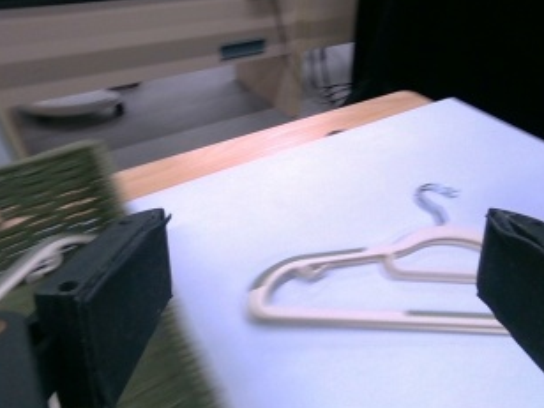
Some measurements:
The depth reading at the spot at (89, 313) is 0.064m.
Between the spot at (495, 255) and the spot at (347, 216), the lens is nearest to the spot at (495, 255).
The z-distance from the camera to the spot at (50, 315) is 0.064m.
